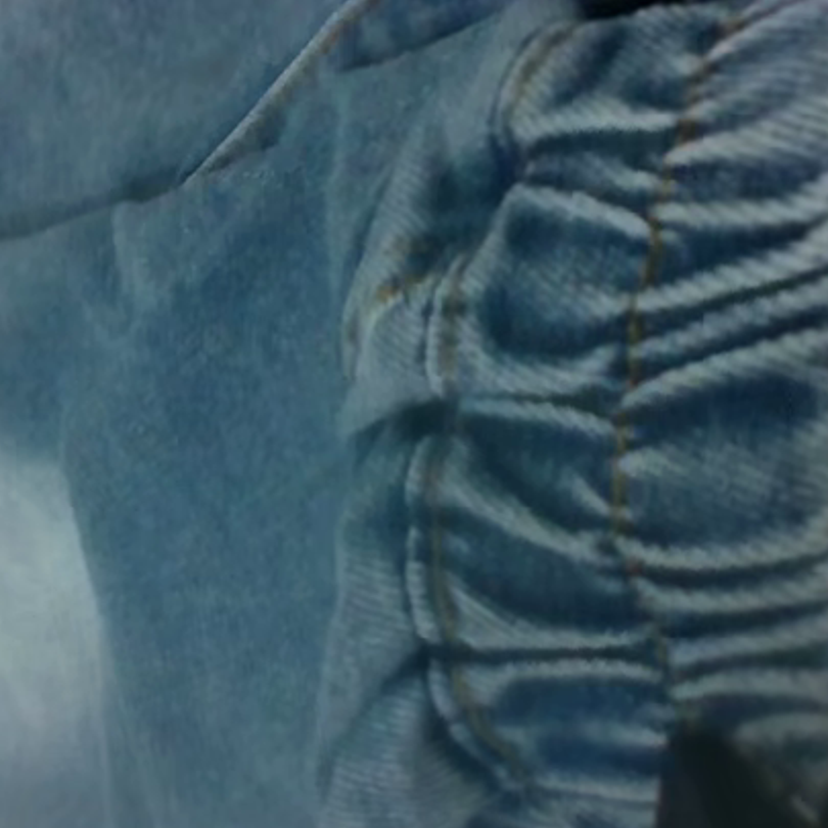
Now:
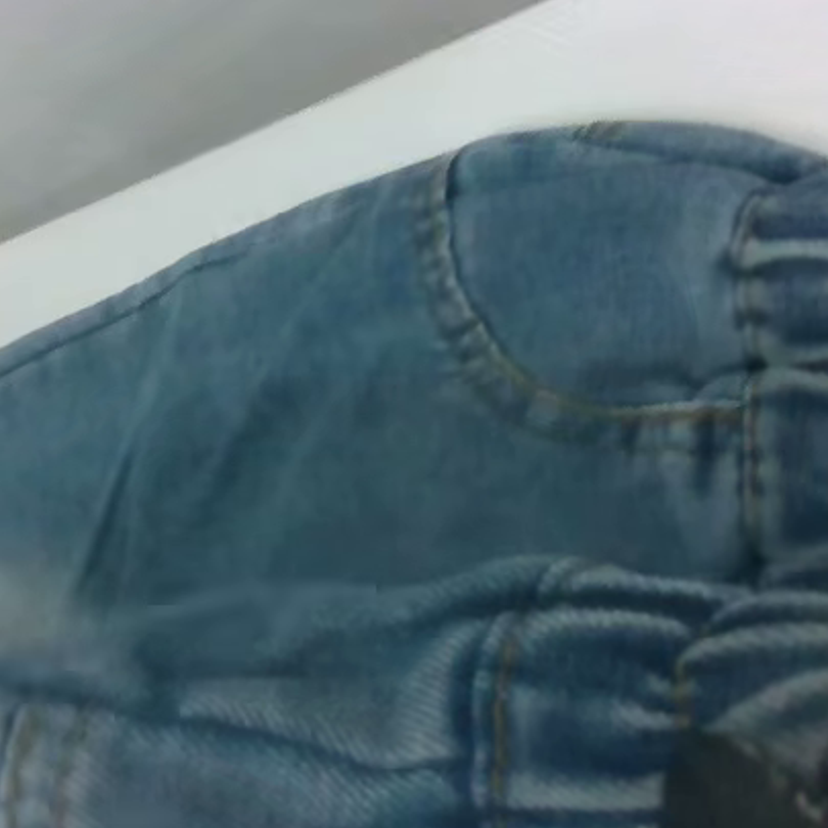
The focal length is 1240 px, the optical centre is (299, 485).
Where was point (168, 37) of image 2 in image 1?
out of view
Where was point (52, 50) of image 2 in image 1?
out of view
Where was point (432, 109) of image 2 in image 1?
out of view
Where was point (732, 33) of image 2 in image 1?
out of view
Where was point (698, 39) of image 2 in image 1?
out of view
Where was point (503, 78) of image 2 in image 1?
out of view
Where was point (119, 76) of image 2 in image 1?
out of view
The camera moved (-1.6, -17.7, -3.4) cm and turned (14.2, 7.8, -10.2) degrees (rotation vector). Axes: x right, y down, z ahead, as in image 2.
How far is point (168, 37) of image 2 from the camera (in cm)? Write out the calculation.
In image 1: out of view, so can't triangulate
Estimated depth ≈ 42.5 cm
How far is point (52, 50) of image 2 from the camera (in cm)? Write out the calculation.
In image 1: out of view, so can't triangulate
Estimated depth ≈ 43.2 cm
